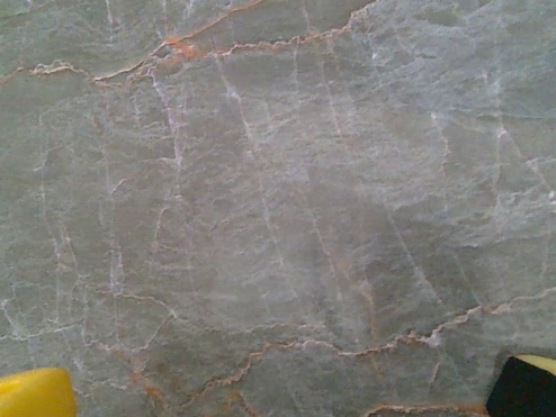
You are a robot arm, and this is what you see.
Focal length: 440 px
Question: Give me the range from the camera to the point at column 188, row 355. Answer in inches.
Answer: about 4.3 in

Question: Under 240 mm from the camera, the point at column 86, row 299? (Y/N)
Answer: Y

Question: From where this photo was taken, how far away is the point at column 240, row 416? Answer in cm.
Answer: about 10.5 cm

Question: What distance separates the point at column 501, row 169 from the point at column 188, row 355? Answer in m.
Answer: about 0.086 m

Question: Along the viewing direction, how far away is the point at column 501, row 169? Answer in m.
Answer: about 0.095 m

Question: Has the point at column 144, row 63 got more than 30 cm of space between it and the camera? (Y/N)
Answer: N

